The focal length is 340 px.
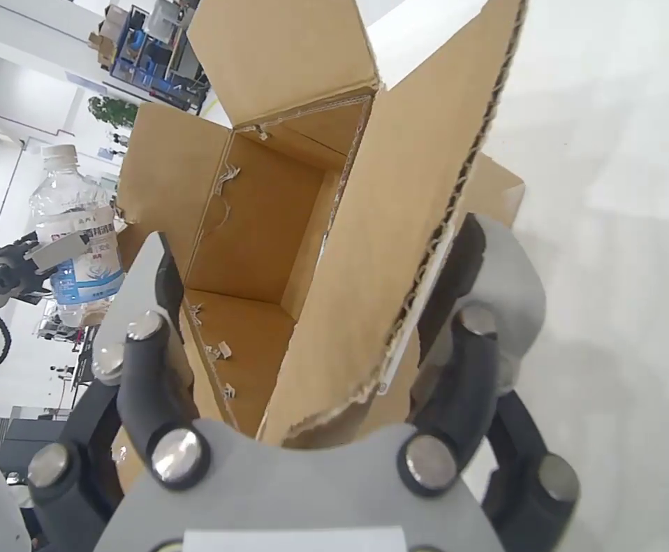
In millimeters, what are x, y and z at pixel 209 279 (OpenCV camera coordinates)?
(-159, 4, 417)

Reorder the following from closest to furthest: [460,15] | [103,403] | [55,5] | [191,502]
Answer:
[191,502] → [103,403] → [460,15] → [55,5]

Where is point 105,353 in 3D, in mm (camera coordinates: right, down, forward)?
(-57, 20, 82)

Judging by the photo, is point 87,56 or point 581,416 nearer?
point 581,416

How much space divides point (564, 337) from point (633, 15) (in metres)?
0.23

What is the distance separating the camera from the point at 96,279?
0.32 meters

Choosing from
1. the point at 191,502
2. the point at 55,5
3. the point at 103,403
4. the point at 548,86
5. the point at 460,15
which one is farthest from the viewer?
the point at 55,5

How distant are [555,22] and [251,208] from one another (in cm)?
35.7

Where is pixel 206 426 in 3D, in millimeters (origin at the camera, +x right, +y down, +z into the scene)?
(-24, 27, 63)

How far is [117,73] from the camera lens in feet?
14.57

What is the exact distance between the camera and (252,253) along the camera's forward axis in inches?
17.07

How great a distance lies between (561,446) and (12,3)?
6.87m

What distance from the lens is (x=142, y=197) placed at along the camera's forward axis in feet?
1.17

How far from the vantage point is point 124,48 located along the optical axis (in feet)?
14.02

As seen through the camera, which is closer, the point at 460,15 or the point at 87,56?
the point at 460,15

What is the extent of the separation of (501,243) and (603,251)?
0.17 m

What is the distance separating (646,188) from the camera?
0.639 ft

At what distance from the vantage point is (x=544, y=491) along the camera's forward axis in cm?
7.2

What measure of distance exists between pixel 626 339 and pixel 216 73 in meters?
0.35

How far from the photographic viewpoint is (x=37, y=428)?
3780 mm

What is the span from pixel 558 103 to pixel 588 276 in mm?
134

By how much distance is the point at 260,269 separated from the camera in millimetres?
447

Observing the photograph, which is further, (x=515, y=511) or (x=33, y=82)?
(x=33, y=82)
